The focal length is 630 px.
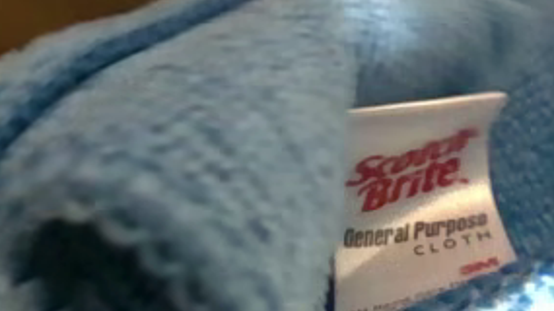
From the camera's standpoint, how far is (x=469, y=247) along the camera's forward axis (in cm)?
9.8

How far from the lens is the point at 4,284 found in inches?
2.43

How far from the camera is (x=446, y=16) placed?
0.118 meters

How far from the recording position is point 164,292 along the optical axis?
60 millimetres

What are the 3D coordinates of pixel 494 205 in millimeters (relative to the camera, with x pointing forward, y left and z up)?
(102, -34, -8)

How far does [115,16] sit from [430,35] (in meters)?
0.056

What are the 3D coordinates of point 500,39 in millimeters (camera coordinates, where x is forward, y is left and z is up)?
(118, -40, 21)

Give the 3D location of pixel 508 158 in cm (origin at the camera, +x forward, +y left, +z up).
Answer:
(10.5, -3.7, -0.1)

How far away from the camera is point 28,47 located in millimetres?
83

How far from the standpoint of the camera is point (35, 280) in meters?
0.061

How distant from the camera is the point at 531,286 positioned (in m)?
0.092

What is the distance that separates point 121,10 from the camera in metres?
0.098

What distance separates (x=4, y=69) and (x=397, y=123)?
6.1 cm

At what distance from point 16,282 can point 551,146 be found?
8.3cm

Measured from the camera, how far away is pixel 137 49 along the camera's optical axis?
0.085m
